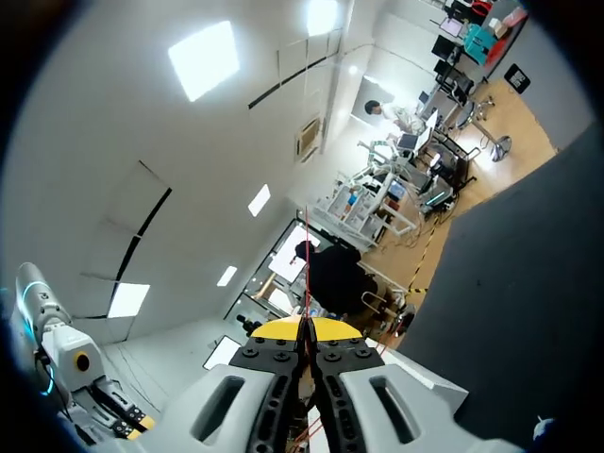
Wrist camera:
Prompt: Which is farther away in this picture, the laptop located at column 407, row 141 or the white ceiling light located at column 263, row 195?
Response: The white ceiling light.

